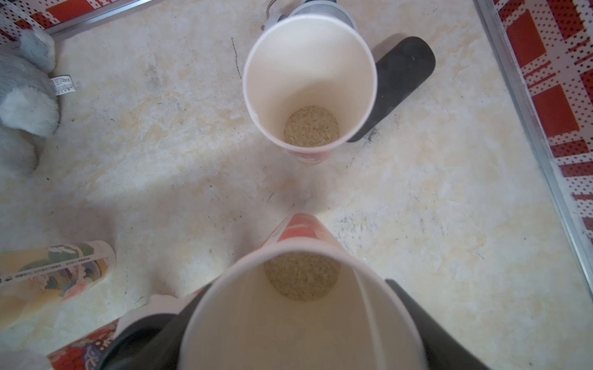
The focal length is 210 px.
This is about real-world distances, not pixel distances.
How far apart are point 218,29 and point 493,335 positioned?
0.57 m

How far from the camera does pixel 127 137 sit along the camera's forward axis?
32.8cm

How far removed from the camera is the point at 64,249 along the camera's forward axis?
262 mm

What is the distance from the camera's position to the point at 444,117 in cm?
30.0

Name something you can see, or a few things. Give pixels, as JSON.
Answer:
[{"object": "open cup", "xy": [288, 346]}]

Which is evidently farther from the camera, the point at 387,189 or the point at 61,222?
the point at 61,222

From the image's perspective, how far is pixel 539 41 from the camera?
31.1cm

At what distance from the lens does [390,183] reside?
0.30m

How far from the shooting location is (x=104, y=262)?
296 mm

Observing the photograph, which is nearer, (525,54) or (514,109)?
(514,109)

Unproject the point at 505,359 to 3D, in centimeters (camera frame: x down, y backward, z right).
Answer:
(21.8, -27.2, 27.2)

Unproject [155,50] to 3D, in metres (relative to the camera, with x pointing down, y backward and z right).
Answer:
(-0.199, -0.337, -0.234)

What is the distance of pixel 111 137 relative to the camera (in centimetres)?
33.0

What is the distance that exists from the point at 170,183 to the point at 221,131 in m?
0.11

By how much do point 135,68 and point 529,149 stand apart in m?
0.60

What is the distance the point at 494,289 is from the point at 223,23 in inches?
21.25

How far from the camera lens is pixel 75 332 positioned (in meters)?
0.31

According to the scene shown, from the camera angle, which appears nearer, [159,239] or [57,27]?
[159,239]
